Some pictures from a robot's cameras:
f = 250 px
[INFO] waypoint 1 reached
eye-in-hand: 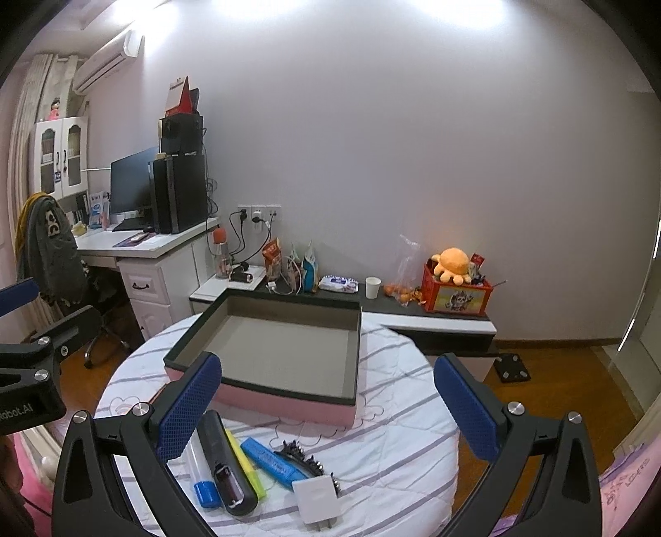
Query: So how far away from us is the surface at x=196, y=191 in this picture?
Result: 1115 millimeters
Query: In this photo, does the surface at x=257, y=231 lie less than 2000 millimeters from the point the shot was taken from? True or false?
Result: True
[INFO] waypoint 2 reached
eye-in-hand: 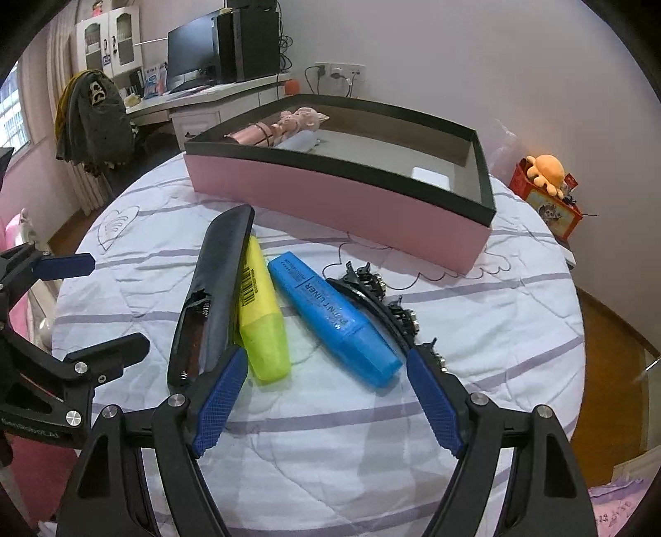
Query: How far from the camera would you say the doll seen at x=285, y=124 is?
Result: 263 millimeters
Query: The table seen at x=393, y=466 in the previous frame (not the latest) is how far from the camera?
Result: 239 millimeters
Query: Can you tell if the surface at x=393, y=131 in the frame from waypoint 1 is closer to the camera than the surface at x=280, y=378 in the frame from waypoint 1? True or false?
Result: False
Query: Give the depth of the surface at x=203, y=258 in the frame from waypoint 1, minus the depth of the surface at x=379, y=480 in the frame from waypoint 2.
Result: 1126 millimeters
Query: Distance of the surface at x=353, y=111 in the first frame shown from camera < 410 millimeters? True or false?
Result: False
